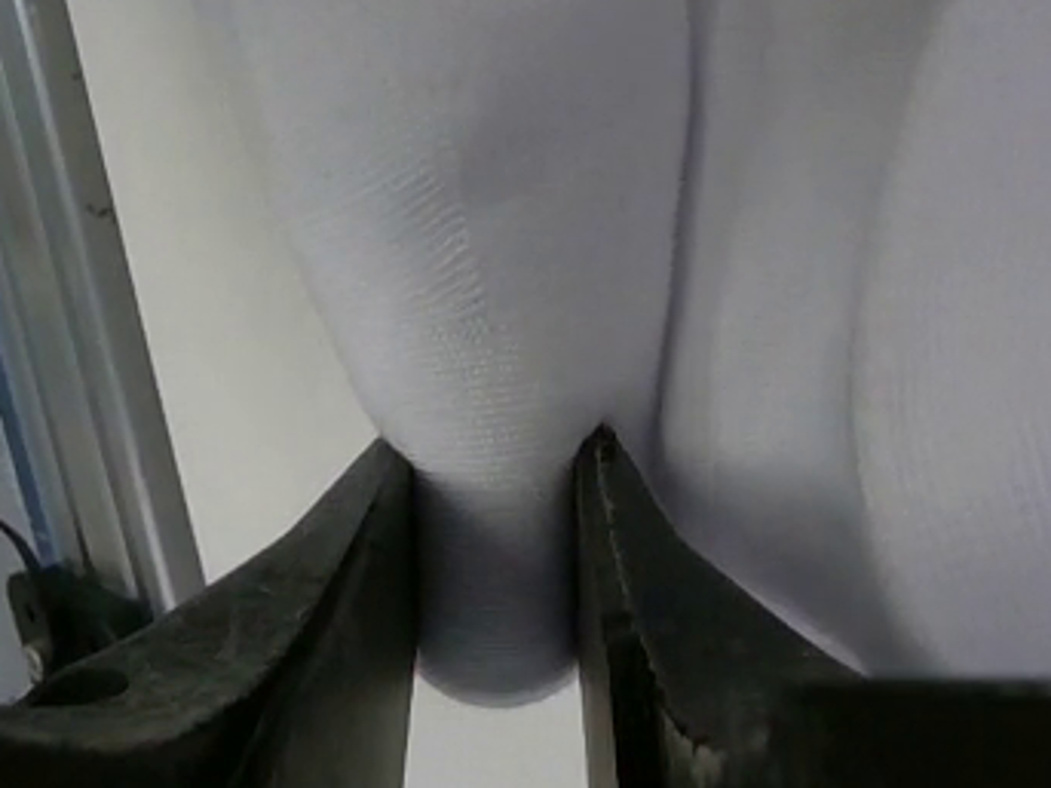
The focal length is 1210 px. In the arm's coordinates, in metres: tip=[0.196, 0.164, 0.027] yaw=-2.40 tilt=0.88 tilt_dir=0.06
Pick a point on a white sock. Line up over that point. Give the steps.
White sock: at (470, 130)
Where the gripper would land: (606, 407)
Gap right in the picture ≈ 0.010 m (measured parallel to the ground, though from here the point appears left of the landing spot)
Gap up in the picture ≈ 0.045 m
Picture right, in the arm's axes = (cos(yaw), sin(yaw)) = (cos(-2.40), sin(-2.40)) = (-0.737, -0.675)
Picture up, in the arm's axes = (-sin(yaw), cos(yaw)) = (0.675, -0.737)
Move = gap right × picture right + gap up × picture up = 0.010 × (-0.737, -0.675) + 0.045 × (0.675, -0.737) = (0.023, -0.040) m
Goal = tip + move = (0.196, 0.164) + (0.023, -0.040) = (0.219, 0.124) m
Length of the move = √(0.023² + (-0.040)²) = 0.046 m
Lined up before the move (within 0.02 m)? 0.046 ≥ 0.02, so no
